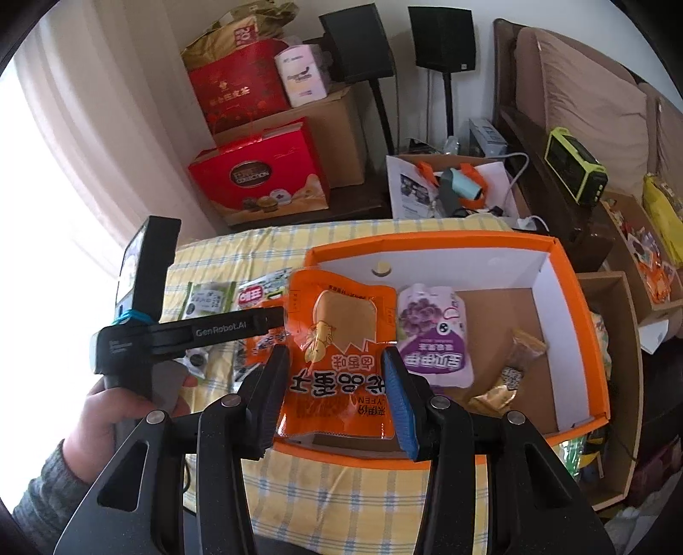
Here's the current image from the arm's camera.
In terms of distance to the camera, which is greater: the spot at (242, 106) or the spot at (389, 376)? The spot at (242, 106)
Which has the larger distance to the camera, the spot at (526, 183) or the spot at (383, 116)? The spot at (383, 116)
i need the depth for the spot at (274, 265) Roughly 13.6 inches
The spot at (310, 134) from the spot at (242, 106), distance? Roughly 7.9 inches
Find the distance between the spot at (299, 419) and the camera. Roughly 3.9 inches
